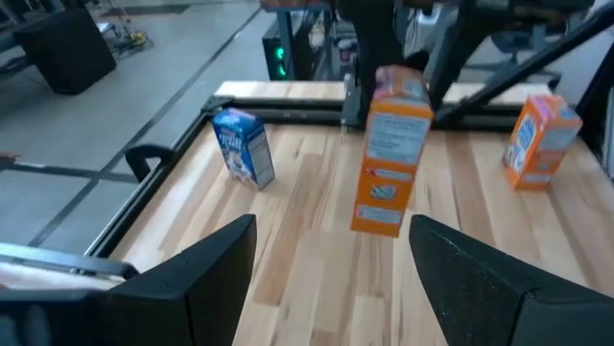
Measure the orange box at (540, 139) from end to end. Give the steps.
True span ~ 13.7 cm
Opposite edges: (517, 187), (562, 97)
Span in pixels = sqrt((562 - 517)**2 + (187 - 97)**2) = 101 px
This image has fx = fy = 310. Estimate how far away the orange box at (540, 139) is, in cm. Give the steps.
Depth = focal length * true span / span in pixels = 310 * 13.7 / 101 = 42.0 cm
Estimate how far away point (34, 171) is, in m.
2.130
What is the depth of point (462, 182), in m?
0.497
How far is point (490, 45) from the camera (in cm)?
262.9
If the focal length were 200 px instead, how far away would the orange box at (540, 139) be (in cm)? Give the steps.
Depth = focal length * true span / span in pixels = 200 * 13.7 / 101 = 27.1 cm
